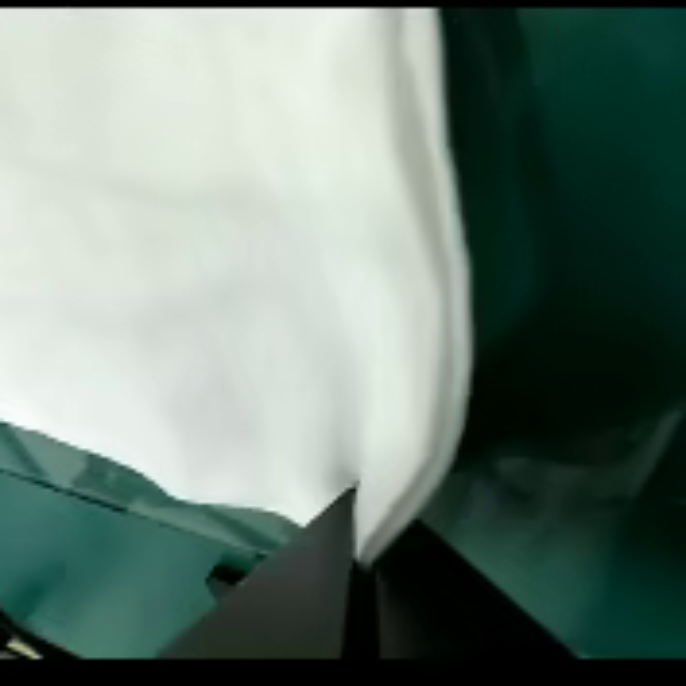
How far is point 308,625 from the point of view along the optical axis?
11.0 cm

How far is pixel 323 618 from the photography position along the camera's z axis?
11.2cm

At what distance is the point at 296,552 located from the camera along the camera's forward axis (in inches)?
5.33

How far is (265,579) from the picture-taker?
0.125m
